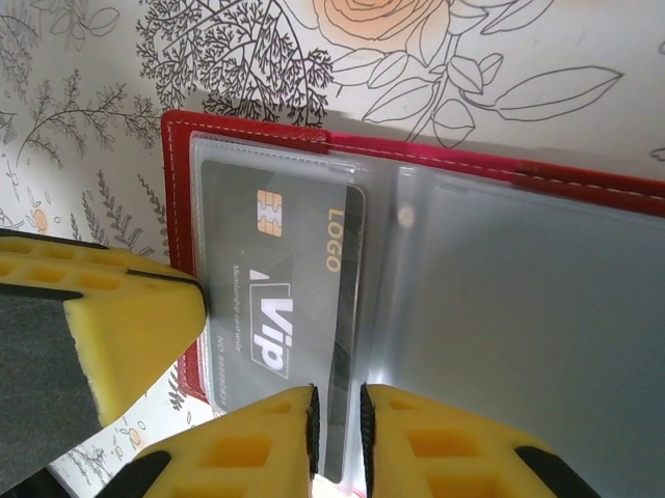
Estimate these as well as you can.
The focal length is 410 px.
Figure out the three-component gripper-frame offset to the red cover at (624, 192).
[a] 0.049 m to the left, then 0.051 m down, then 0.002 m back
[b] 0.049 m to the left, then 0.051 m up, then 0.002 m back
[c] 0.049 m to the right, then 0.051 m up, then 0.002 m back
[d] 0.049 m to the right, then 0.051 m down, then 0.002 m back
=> [c] 0.049 m to the right, then 0.051 m up, then 0.002 m back
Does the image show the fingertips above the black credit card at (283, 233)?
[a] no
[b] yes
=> [a] no
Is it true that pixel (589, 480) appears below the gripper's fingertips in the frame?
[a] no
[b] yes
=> [b] yes
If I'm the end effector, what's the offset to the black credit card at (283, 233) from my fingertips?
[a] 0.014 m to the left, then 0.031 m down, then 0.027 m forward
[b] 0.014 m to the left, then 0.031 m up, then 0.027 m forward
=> [b] 0.014 m to the left, then 0.031 m up, then 0.027 m forward
